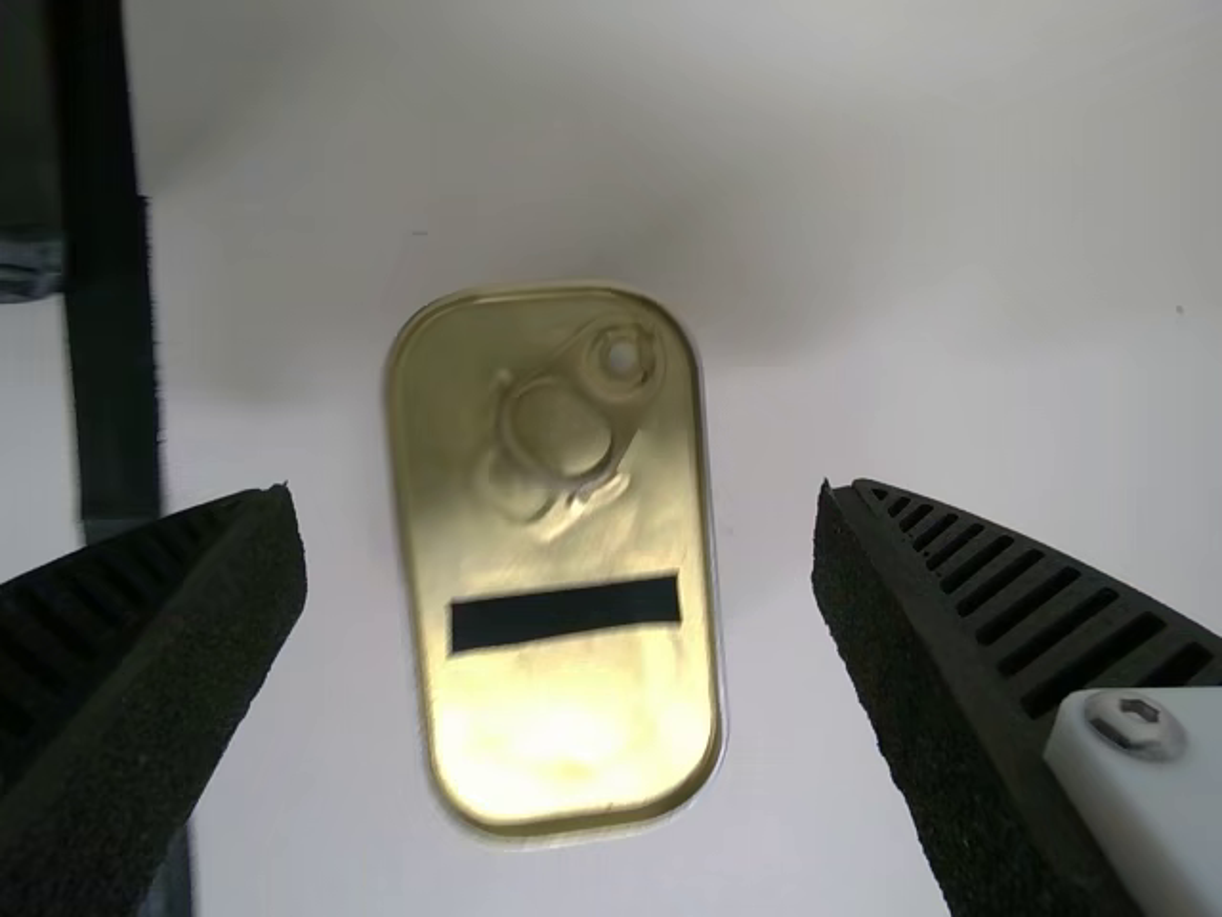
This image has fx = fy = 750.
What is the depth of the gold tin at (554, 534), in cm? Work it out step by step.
Physical span ≈ 13.2 cm
Edge pixels: (534, 286), (579, 829)
Span in pixels = √((579 - 534)² + (829 - 286)²) = 545 px
Distance = focal length × physical span / span in pixels = 750 × 13.2 / 545 = 18.2 cm
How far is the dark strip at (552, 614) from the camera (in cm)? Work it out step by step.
Physical span ≈ 5.4 cm
Edge pixels: (452, 627), (676, 600)
Span in pixels = √((676 - 452)² + (627 - 600)²) = 226 px
Distance = focal length × physical span / span in pixels = 750 × 5.4 / 226 = 17.9 cm
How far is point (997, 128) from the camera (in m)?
0.19
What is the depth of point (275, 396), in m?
0.17
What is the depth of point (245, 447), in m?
0.17
